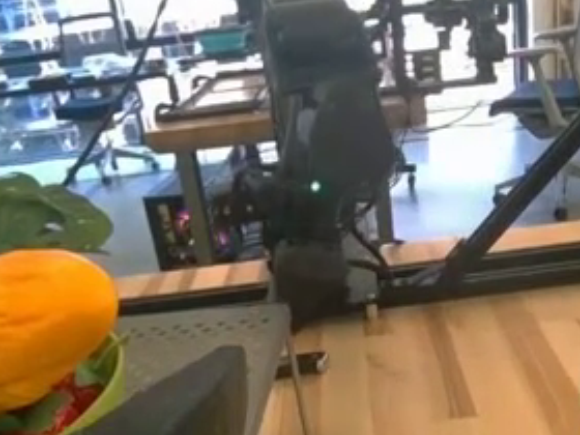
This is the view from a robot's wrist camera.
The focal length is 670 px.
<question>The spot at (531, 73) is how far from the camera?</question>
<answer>326.8 cm</answer>
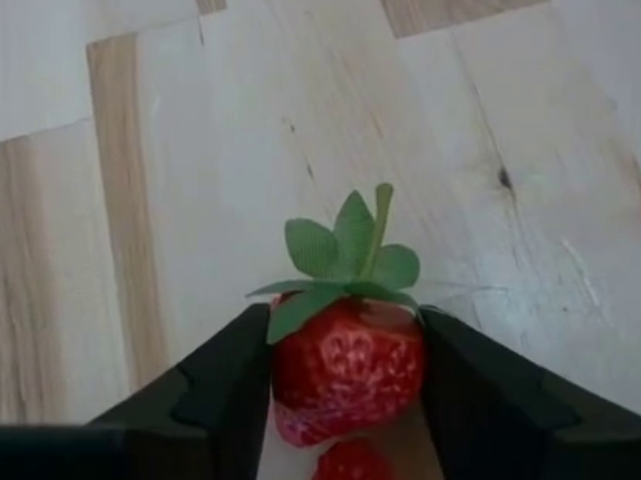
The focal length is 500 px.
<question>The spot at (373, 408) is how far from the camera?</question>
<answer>9.1 cm</answer>
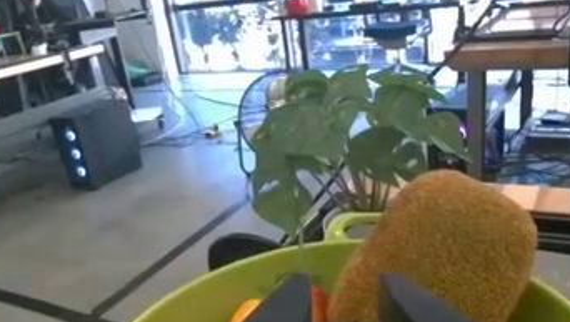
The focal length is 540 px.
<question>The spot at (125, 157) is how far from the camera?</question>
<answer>376.9 cm</answer>
